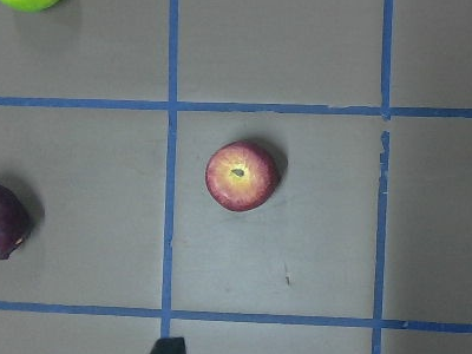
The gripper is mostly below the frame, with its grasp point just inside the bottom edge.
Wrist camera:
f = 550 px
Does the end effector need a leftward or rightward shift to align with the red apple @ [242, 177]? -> In this image, the red apple @ [242, 177] sits on the gripper's left.
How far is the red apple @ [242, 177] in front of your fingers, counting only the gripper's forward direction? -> To be level with the red apple @ [242, 177], the gripper must still advance 39.2 cm.
